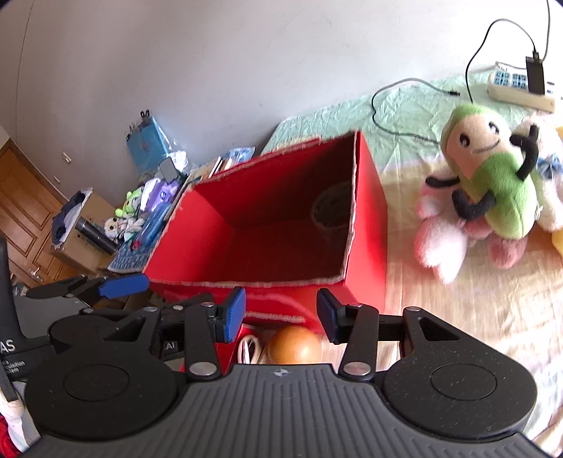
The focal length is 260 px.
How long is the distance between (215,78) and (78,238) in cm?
93.3

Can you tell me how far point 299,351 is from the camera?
23.4cm

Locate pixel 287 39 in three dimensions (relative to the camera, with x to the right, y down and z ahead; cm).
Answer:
(1.4, -46.5, 53.1)

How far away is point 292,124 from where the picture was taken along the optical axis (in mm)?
685

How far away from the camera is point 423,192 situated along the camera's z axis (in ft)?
0.799

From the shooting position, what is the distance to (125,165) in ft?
3.724

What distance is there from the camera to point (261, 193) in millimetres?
398

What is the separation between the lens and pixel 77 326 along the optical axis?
110mm

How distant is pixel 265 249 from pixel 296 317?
190 mm

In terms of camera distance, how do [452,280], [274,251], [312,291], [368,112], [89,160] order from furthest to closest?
[89,160], [368,112], [274,251], [452,280], [312,291]

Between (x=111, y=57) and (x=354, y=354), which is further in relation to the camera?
(x=111, y=57)

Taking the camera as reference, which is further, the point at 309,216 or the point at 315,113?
the point at 315,113

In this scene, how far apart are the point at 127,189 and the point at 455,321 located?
60.71 inches

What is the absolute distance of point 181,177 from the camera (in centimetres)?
86.8

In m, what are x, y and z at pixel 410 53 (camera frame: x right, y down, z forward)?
(0.301, -0.407, 0.463)

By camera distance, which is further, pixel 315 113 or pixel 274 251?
pixel 315 113

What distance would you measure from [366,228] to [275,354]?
0.490ft

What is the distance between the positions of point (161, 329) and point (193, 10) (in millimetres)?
772

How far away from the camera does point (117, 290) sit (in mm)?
198

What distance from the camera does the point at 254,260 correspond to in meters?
0.419

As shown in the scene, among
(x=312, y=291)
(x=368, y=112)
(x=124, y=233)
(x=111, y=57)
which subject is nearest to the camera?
(x=312, y=291)

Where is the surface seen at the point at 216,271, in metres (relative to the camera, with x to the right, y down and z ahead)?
(-0.114, 0.078, 0.448)

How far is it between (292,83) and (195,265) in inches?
20.77
